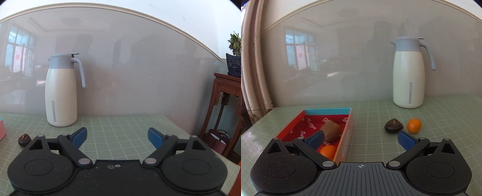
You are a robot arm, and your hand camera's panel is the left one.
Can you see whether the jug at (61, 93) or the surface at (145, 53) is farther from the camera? That's the surface at (145, 53).
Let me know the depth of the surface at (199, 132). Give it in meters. 0.836 m.
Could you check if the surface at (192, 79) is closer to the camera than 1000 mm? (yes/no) Yes.
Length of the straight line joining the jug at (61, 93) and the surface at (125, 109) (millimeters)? My estimate is 315 mm.
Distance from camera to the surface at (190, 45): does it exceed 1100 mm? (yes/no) No.
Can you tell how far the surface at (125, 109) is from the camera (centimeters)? Roughly 55.4 cm from the viewpoint.
